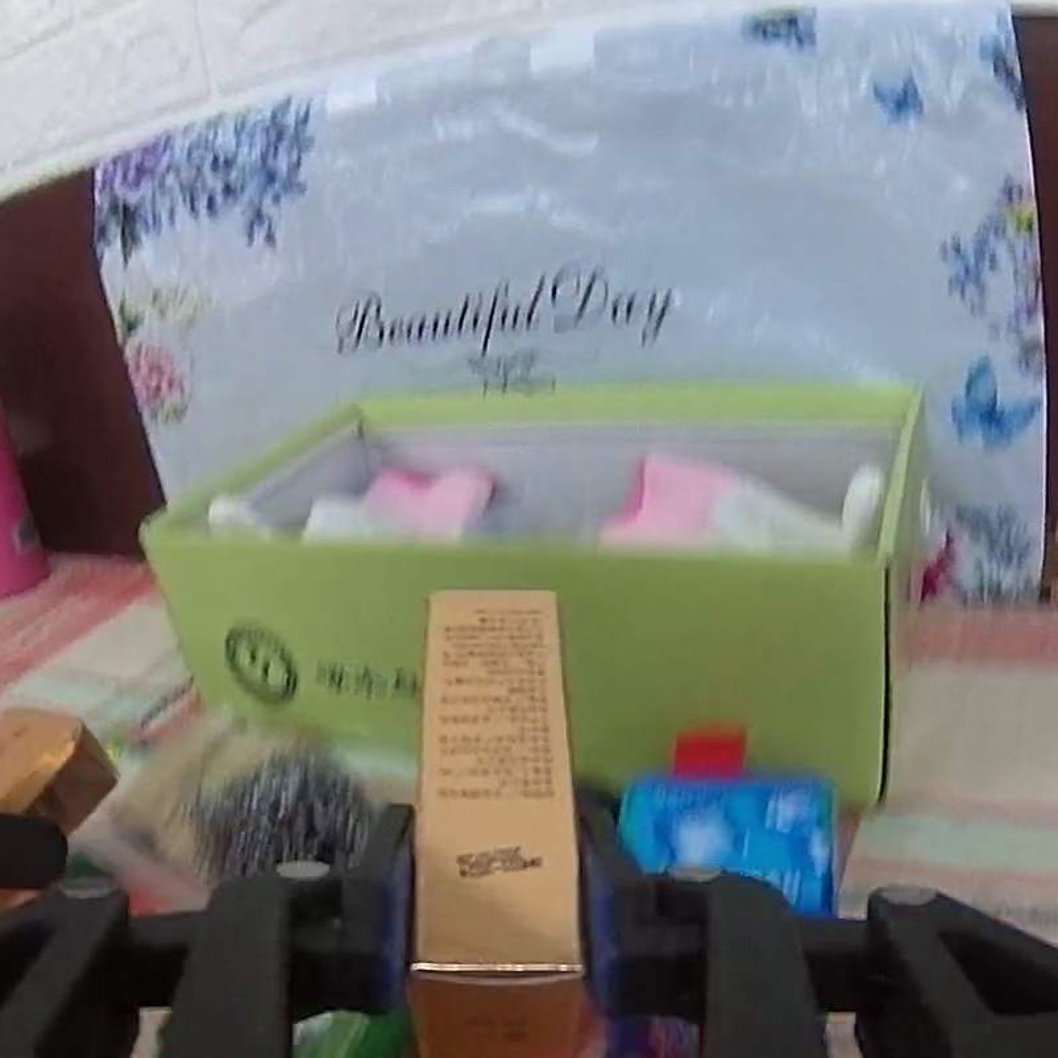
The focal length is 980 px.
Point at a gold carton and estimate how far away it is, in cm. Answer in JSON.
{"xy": [496, 793], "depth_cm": 13.0}
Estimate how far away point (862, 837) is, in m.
0.278
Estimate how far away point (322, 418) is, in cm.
47.0
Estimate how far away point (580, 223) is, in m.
0.397
